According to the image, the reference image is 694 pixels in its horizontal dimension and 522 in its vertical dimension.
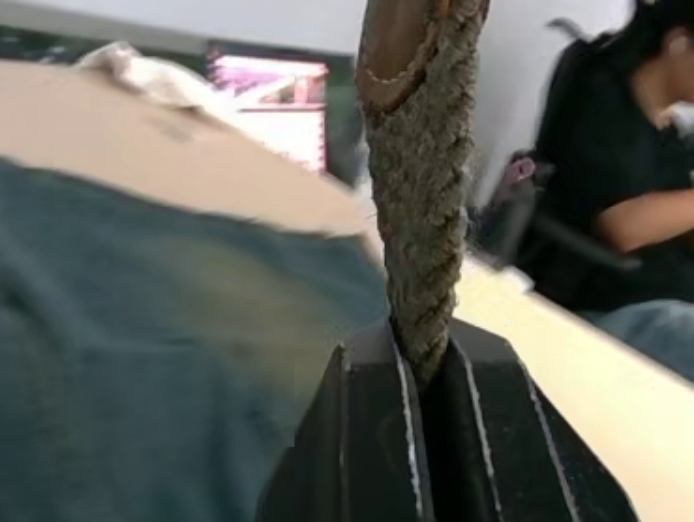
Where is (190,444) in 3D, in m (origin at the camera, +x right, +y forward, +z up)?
(-0.060, 0.281, -0.070)

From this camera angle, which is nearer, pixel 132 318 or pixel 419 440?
pixel 419 440

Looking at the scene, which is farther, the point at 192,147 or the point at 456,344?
the point at 192,147

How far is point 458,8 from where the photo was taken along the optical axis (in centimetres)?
8.3

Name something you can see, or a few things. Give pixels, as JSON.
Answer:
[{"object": "seated person", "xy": [657, 168]}]

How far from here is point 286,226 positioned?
54.8 cm

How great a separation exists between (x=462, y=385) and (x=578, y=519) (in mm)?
17

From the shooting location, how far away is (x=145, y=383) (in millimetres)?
297

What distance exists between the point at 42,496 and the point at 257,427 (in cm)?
9.8

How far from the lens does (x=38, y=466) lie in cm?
24.0

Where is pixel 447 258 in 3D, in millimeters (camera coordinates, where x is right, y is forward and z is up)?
(11, 80, 0)

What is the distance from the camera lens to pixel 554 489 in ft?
0.21

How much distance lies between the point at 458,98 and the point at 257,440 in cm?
24.3

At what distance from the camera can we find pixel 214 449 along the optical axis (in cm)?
28.4

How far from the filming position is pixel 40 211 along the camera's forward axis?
38.8cm

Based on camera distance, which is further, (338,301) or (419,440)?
(338,301)

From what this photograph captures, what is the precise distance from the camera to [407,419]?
69mm

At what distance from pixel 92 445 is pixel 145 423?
0.03 meters
